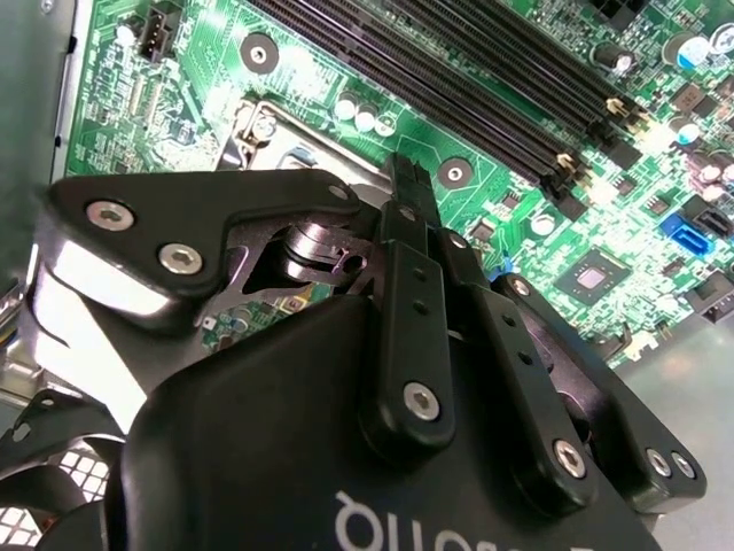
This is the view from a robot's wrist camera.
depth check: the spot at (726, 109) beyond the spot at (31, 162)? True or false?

False.

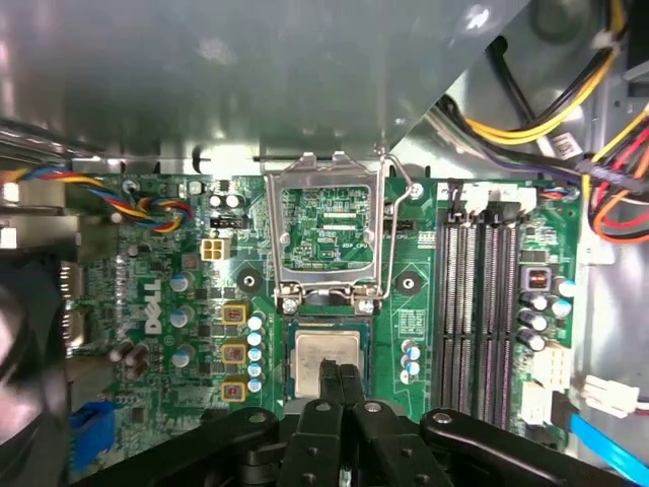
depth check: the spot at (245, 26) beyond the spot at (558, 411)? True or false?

False.

